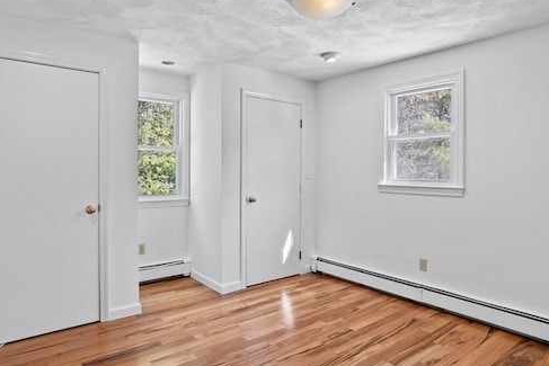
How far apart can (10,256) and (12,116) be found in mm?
991

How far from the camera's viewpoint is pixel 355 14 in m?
2.61

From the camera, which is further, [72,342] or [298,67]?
[298,67]

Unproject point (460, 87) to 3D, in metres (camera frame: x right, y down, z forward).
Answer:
(1.60, -0.83, 3.30)

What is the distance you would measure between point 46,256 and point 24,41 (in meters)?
1.57

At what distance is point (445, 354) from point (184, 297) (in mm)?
2275

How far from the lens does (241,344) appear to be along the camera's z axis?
276 cm

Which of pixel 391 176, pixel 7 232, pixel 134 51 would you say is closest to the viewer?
pixel 7 232

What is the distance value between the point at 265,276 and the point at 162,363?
184cm

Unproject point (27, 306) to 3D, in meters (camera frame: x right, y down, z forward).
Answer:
(-1.80, 0.90, 2.72)

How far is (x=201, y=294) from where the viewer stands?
149 inches

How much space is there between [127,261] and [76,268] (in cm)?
40

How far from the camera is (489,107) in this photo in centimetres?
313

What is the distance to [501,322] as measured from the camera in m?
3.05

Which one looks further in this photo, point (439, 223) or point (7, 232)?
point (439, 223)

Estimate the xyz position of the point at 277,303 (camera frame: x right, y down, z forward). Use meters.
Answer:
(0.03, 1.13, 3.59)

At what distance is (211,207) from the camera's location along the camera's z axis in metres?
3.94

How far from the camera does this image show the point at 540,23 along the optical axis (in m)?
2.78

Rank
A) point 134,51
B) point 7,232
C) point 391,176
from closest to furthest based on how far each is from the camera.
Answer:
point 7,232 < point 134,51 < point 391,176

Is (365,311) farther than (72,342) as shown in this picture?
Yes

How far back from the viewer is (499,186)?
3093 millimetres

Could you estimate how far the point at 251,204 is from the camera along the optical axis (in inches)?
159

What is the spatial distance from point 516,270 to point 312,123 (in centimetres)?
253
